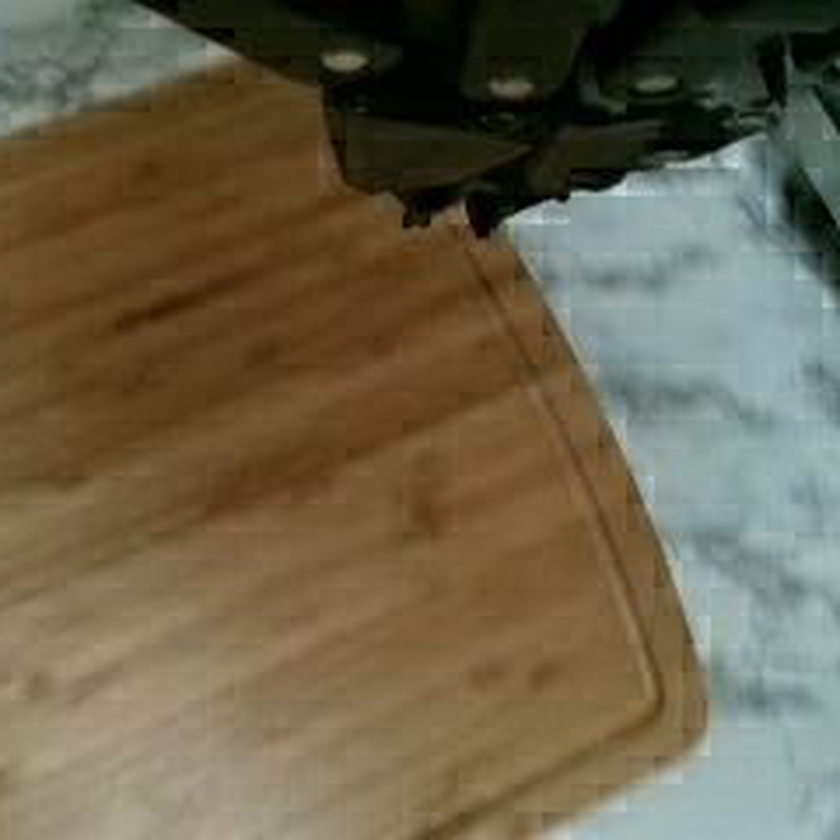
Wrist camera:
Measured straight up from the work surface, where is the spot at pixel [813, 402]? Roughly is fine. ~0mm
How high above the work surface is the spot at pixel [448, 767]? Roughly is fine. ~16mm
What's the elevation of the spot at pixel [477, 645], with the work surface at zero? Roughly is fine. ~17mm
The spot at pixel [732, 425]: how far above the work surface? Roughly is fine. ~0mm
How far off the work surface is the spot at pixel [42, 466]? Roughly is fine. ~18mm
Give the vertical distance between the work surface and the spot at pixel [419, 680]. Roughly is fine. ~17mm
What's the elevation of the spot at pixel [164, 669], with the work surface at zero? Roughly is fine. ~17mm
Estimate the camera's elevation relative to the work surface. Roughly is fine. ~383mm
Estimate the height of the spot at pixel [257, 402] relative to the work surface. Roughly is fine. ~18mm
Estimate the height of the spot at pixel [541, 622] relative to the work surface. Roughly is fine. ~17mm
